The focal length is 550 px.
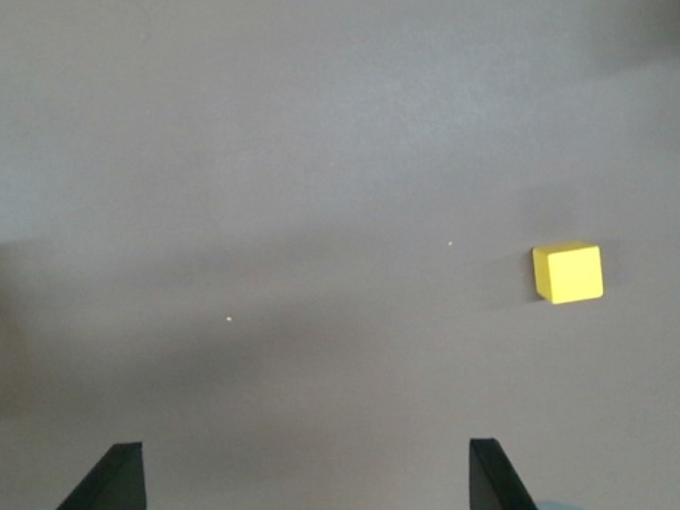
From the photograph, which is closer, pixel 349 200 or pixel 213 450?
pixel 349 200

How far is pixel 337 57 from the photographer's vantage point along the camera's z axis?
547 mm

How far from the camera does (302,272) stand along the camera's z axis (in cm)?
58.2

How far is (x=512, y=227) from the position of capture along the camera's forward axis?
571 mm

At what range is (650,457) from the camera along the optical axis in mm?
605

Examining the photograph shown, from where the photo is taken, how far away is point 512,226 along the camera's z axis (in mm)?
571

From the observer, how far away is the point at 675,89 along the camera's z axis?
0.544m

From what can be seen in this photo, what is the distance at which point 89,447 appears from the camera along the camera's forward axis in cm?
61.8

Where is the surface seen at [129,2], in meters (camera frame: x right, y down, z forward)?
(-0.209, -0.251, 0.542)

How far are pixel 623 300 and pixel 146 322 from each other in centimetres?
50.8

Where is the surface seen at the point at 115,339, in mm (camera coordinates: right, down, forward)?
(-243, 91, 598)

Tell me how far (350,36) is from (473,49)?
4.82 inches

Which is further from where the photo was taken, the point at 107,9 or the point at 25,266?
the point at 25,266

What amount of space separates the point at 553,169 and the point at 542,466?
326mm

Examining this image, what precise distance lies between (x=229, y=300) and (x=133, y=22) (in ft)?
0.974

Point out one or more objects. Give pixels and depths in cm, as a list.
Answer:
- yellow block (569,273): 52.8 cm

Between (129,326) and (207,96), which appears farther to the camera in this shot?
(129,326)

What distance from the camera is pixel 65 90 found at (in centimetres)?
55.8
